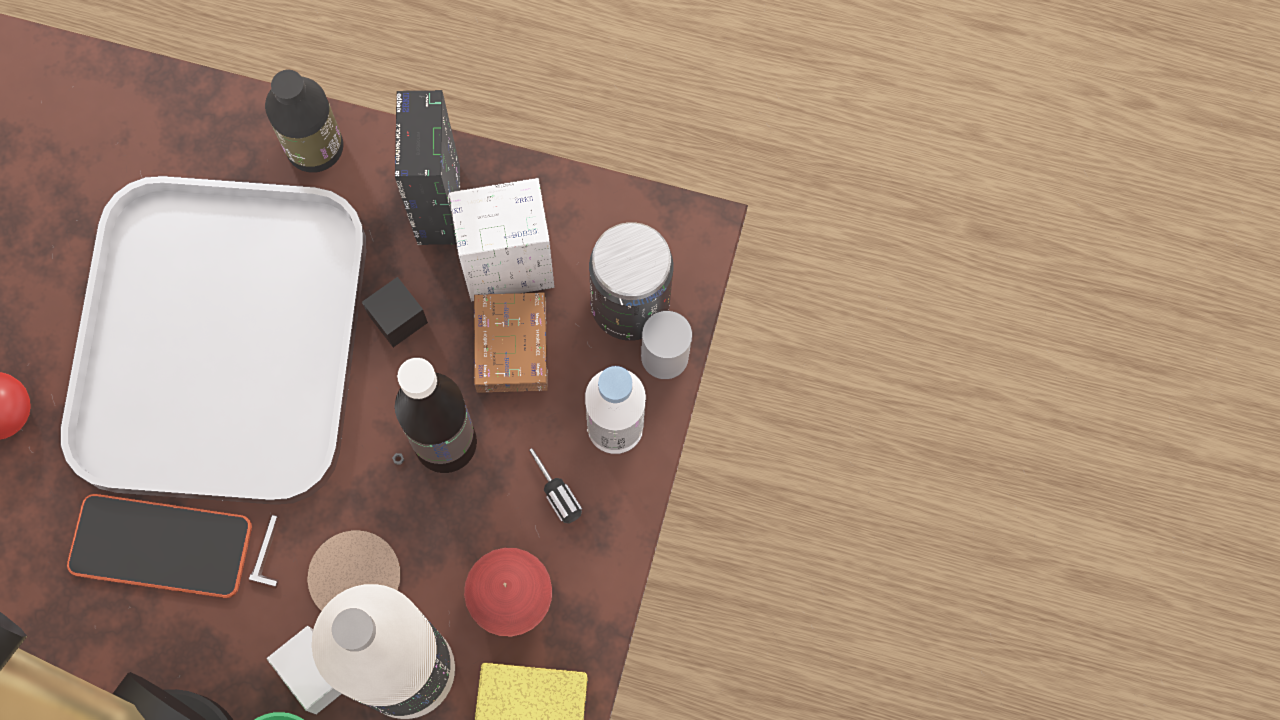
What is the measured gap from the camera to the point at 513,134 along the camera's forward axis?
97.51 inches

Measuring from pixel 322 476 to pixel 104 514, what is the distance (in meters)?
0.207

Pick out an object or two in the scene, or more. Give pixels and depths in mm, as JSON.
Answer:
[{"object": "cylinder", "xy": [666, 344], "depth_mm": 1450}, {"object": "bottle", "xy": [434, 417], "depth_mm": 1329}]

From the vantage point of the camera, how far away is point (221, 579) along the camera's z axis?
1443mm

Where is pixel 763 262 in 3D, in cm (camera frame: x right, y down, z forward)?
(19.2, -15.1, 242.1)

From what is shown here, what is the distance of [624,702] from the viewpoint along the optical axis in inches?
87.65

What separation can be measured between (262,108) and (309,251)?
16.6 centimetres

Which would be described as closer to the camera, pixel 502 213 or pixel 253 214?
pixel 502 213

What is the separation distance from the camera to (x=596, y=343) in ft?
4.997

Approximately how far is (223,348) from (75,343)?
0.474 feet

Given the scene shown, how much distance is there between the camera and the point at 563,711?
138.4cm

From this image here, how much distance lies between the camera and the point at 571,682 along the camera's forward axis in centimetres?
139.1

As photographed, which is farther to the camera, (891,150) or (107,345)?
(891,150)

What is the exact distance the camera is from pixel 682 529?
229.9cm

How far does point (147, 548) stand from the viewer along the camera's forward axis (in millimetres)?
1451

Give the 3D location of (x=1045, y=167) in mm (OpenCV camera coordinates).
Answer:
(643, -305, 2475)

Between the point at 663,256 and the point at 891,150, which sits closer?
the point at 663,256

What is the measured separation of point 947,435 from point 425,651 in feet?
4.266
